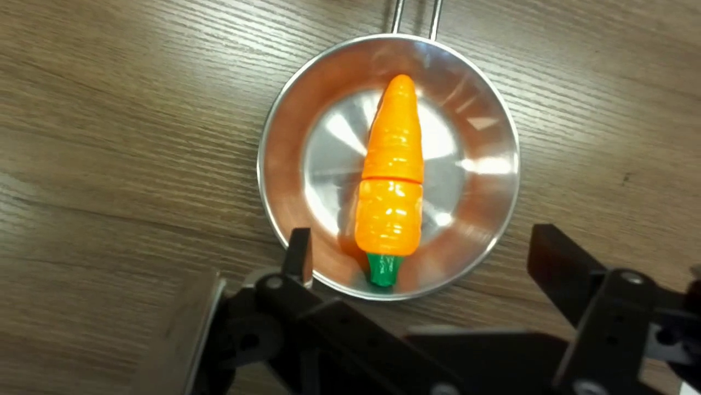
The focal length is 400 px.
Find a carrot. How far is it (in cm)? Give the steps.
Position in the image: (390, 191)
Edge pixels: (384, 286), (395, 76)
Apparent span = √((395 - 384)² + (286 - 76)²) = 210 px
True span ≈ 11.3 cm
Depth = focal length · true span / apparent span = 400 · 11.3 / 210 = 21.5 cm
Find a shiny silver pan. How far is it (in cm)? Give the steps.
Position in the image: (325, 106)
Edge pixels: (276, 234), (499, 94)
Apparent span = √((499 - 276)² + (234 - 94)²) = 263 px
True span ≈ 14.0 cm
Depth = focal length · true span / apparent span = 400 · 14.0 / 263 = 21.3 cm
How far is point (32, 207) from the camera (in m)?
0.222
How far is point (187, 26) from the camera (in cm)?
22.6
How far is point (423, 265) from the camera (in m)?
0.228
